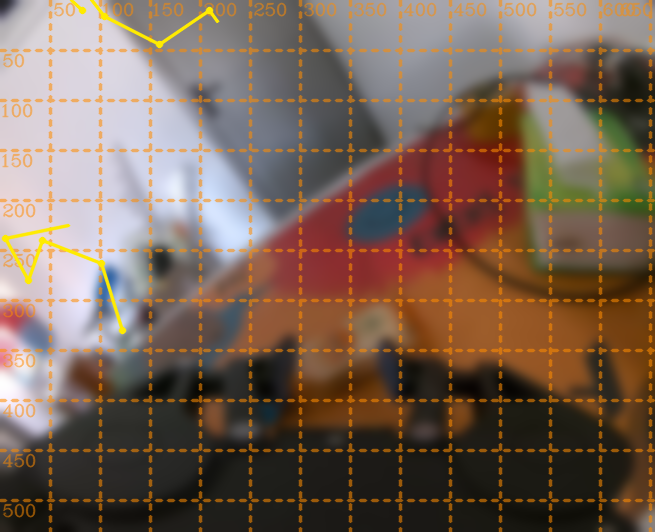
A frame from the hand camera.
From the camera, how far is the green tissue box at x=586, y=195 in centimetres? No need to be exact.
12 cm
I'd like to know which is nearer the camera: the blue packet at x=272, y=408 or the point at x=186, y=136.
the blue packet at x=272, y=408
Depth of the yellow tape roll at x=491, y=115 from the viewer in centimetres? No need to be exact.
28 cm
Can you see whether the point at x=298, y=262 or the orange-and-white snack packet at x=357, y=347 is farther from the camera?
the point at x=298, y=262
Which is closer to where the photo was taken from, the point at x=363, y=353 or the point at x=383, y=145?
the point at x=363, y=353
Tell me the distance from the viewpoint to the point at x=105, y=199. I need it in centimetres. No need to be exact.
142 cm
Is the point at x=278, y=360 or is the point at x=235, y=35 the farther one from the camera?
the point at x=235, y=35
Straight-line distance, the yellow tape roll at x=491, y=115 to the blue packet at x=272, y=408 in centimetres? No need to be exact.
36 cm
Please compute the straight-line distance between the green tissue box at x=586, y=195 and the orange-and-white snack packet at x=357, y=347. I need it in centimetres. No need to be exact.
17 cm
